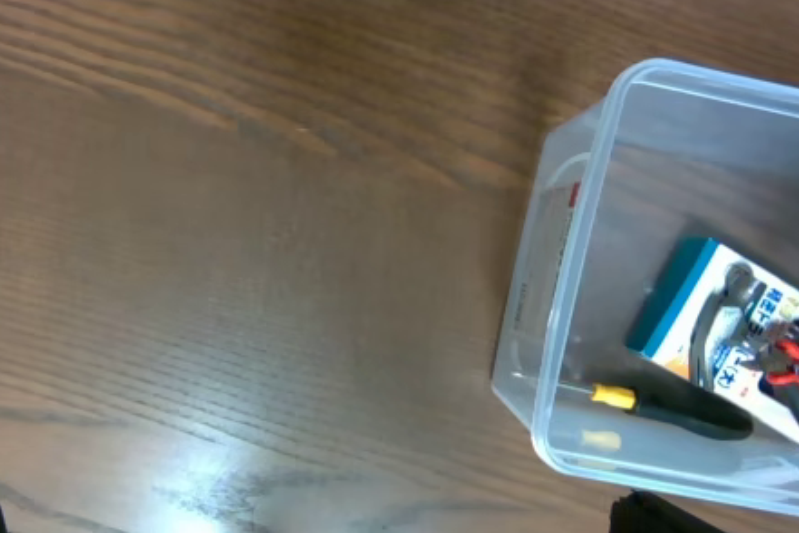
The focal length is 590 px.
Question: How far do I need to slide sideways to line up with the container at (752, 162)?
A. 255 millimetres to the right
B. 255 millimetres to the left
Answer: A

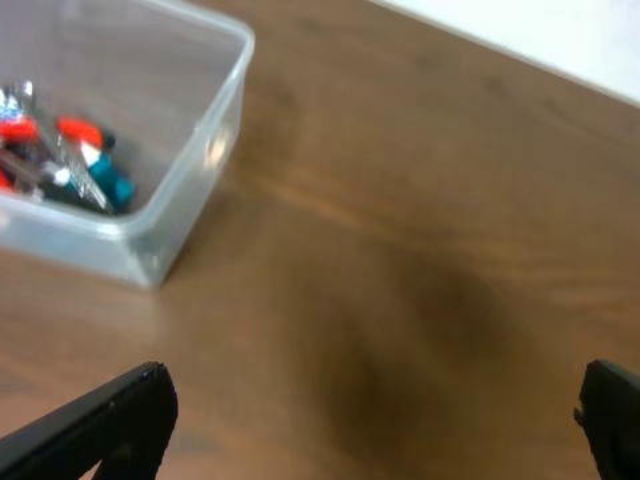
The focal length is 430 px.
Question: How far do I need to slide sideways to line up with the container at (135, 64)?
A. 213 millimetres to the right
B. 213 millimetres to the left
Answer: B

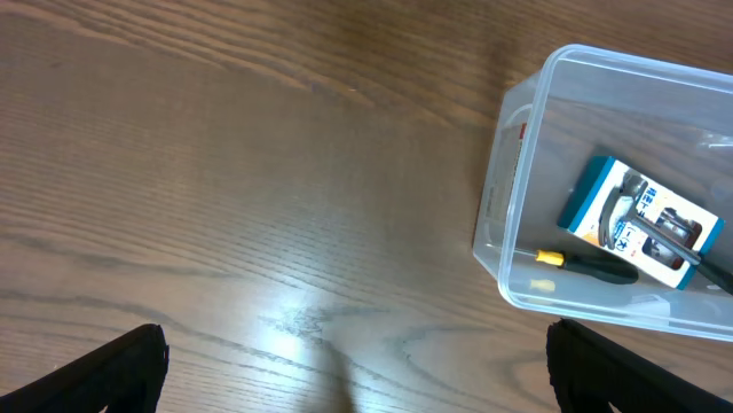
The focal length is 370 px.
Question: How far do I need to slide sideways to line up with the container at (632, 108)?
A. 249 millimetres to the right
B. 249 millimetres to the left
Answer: A

